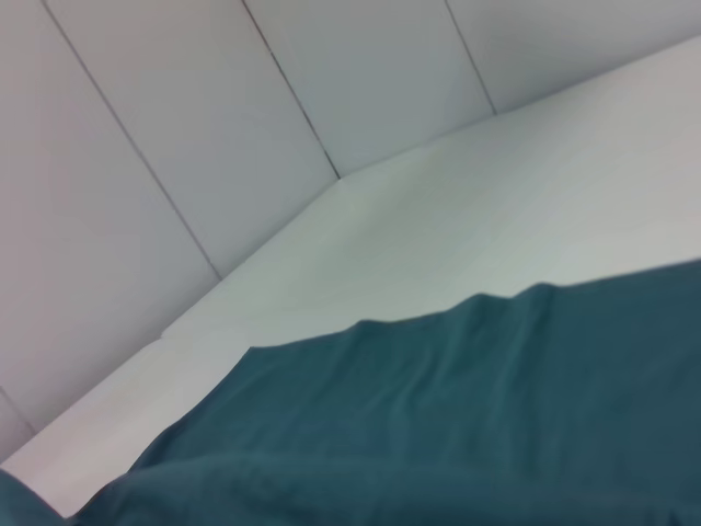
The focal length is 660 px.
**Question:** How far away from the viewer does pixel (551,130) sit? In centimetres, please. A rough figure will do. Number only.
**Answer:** 96

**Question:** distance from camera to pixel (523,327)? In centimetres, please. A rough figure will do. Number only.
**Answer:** 49

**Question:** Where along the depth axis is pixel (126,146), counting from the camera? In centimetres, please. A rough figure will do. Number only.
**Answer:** 114

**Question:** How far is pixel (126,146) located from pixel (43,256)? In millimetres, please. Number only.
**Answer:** 237

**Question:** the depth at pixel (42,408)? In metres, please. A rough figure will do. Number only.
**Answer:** 1.00

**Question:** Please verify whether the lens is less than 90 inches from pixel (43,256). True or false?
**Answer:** true

